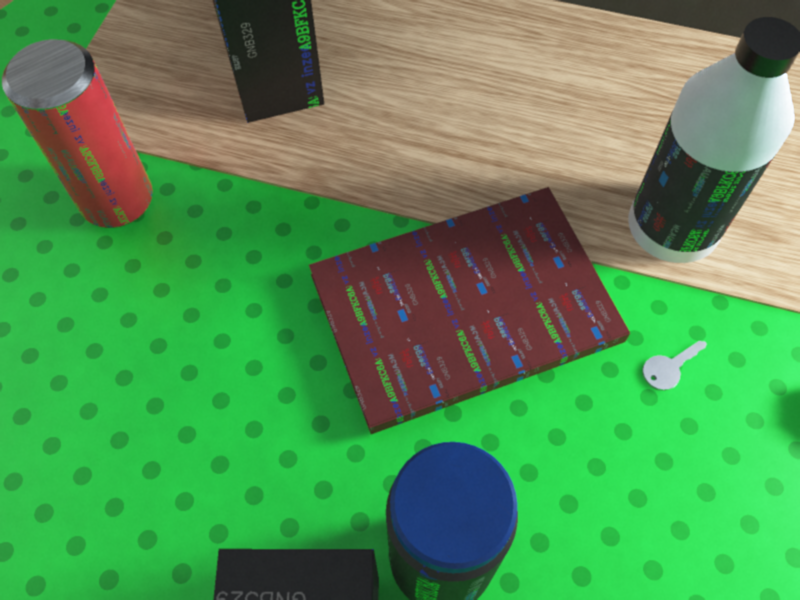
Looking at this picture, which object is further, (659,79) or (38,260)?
(659,79)

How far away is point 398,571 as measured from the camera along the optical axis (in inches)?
16.49

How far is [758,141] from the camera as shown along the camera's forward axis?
45.5cm

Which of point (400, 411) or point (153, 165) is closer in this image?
point (400, 411)

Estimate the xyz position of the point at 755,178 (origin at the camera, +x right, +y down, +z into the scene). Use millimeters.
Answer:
(210, -72, 488)

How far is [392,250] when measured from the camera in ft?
1.83

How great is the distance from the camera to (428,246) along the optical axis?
21.96 inches

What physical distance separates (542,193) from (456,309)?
110mm

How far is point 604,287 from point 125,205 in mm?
328

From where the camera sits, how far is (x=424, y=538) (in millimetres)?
355

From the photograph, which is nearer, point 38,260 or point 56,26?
point 38,260

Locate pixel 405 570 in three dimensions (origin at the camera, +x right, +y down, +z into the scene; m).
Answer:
(0.003, 0.128, 0.392)

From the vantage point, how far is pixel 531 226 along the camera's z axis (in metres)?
0.56

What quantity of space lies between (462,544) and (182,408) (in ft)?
0.79

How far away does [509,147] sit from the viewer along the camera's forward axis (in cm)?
61.4

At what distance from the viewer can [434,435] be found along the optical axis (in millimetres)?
515

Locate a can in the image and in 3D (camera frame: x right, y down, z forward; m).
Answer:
(78, 130), at (-0.191, -0.101, 0.492)

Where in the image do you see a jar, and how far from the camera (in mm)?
(449,522), 358 mm

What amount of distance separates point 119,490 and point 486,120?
366 mm
